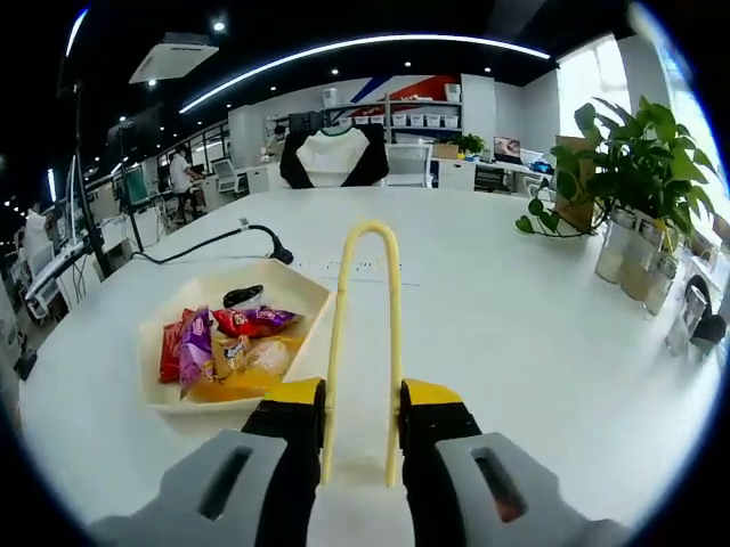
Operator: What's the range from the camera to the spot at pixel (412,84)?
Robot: approx. 3.620 m
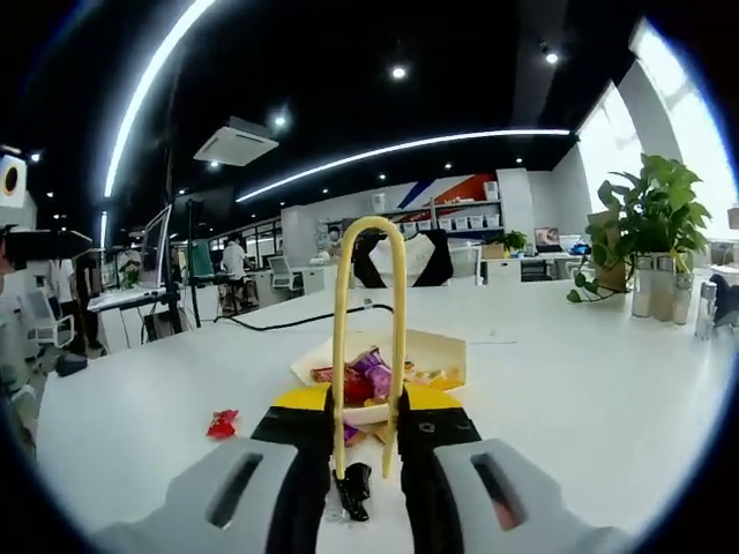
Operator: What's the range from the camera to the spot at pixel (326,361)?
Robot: approx. 0.310 m
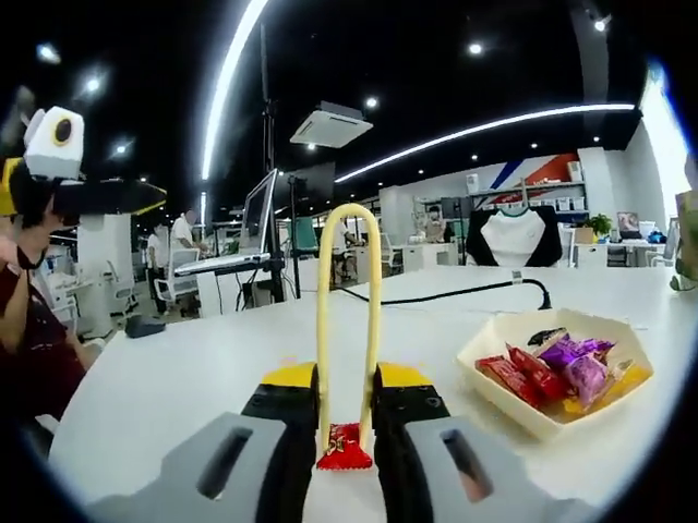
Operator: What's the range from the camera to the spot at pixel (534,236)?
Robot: approx. 0.715 m
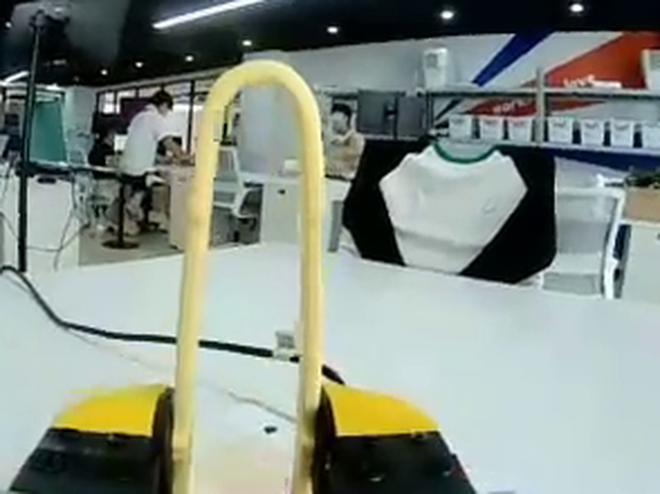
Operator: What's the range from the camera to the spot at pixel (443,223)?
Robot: approx. 0.946 m
